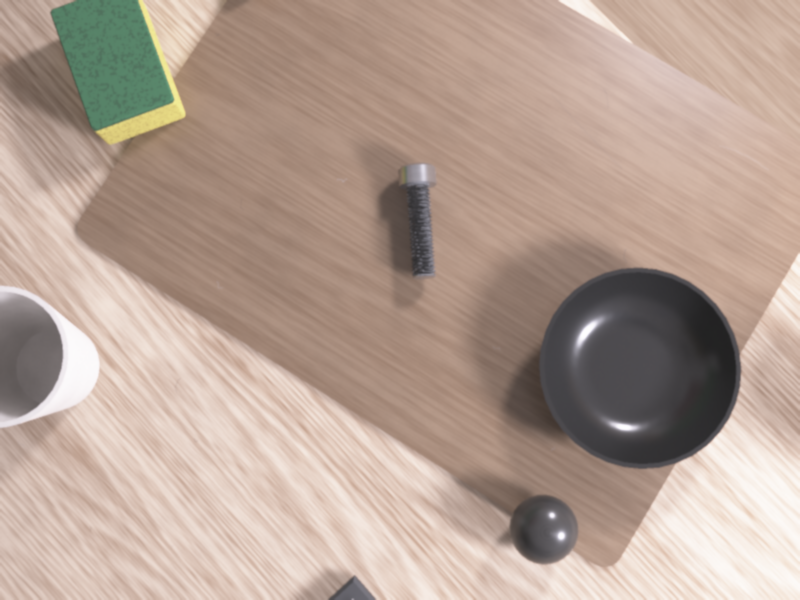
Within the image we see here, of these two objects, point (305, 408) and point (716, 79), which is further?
point (716, 79)

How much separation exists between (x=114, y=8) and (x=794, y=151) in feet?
1.510

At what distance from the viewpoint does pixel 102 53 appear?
0.665 m

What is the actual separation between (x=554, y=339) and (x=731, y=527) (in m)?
0.168

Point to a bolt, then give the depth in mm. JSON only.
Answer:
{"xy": [419, 215], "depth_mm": 670}

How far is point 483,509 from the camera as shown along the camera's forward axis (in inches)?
26.22

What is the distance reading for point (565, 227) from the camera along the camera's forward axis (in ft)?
2.253

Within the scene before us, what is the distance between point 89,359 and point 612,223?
0.351 metres

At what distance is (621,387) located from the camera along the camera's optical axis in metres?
0.669

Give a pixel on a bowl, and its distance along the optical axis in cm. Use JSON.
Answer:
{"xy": [640, 368], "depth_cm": 67.0}

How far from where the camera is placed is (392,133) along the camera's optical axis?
2.284 ft

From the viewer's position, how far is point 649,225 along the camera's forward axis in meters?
0.686

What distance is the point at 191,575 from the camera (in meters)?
0.662

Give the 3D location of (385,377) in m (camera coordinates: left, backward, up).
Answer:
(0.010, -0.675, -0.051)

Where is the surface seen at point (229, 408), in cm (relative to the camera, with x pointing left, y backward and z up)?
(11.2, -67.6, -7.1)

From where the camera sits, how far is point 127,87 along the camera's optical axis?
0.662 metres

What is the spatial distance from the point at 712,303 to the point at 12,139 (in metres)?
0.476

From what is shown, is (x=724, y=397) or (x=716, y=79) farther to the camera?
(x=716, y=79)

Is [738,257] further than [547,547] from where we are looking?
Yes
